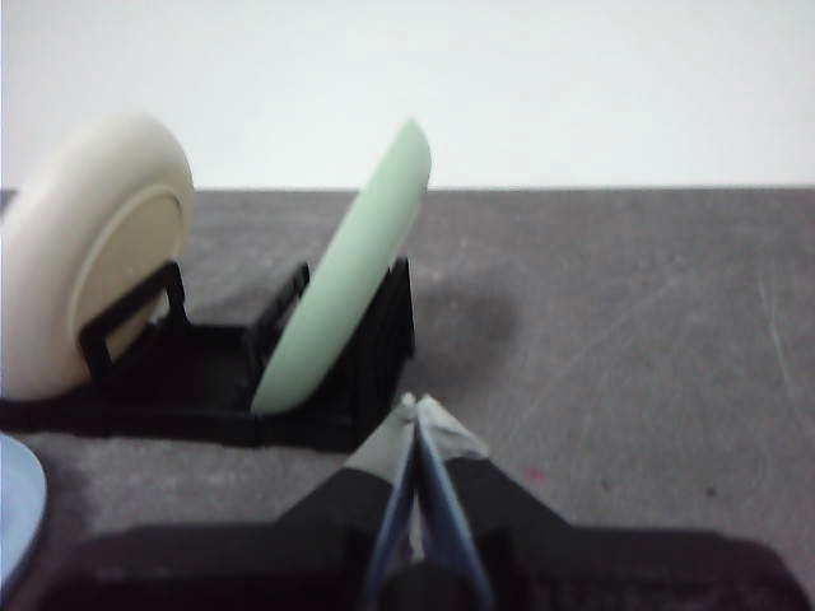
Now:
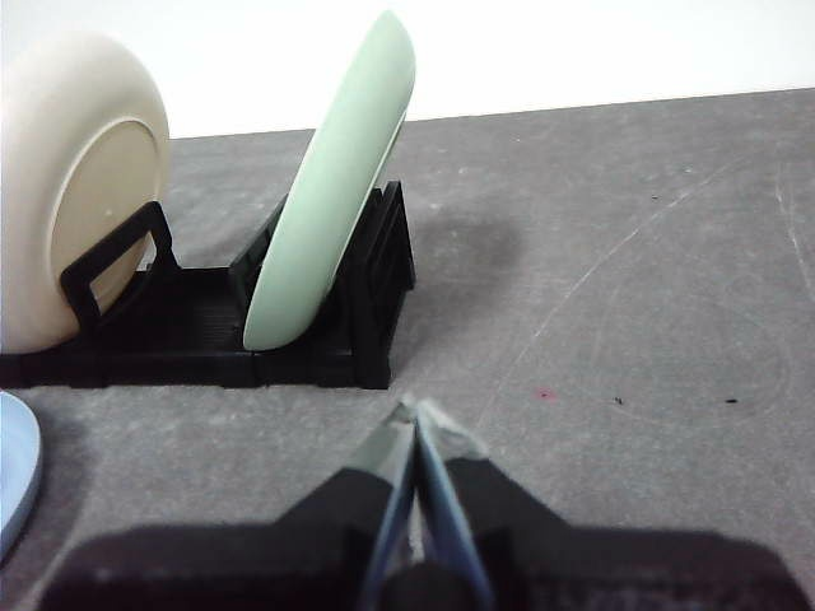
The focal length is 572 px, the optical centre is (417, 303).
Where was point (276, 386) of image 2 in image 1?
[276, 448]
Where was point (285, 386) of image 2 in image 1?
[284, 449]
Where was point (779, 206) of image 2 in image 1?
[762, 301]
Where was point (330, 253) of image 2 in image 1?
[342, 331]
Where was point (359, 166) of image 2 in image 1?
[375, 253]
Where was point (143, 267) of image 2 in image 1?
[153, 320]
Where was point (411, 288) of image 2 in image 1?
[411, 358]
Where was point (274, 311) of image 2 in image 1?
[285, 379]
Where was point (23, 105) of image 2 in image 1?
[68, 175]
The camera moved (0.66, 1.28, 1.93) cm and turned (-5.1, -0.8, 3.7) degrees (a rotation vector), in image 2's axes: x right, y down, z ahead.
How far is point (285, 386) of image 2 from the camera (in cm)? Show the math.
Same point in image 1: (284, 449)
Lens distortion: small
Corrected for the turn = (284, 449) rotated by (5.1, 0.8, -3.7) degrees = (303, 403)
Shift in x = 303 − 285 = 18 px
Pixels from centre = 303 − 417 = -114 px
Depth = (focal length × move right − pixels from centre × move ahead) / shift = (572 × 0.66 − (-114) × 1.93) / 18 = (377.52 − (-220.02)) / 18 = 597.54 / 18 = 33.2 cm
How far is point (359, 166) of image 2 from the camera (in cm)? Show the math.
Same point in image 1: (375, 253)
Lens distortion: small
Corrected for the turn = (375, 253) rotated by (5.1, 0.8, -3.7) degrees = (378, 204)
Shift in y = 204 − 166 = 38 px
Pixels from centre = 204 − 303 = -99 px
Depth = (focal length × move down − pixels from centre × move ahead) / shift = (572 × 1.28 − (-99) × 1.93) / 38 = (732.16 − (-191.07)) / 38 = 923.23 / 38 = 24.3 cm
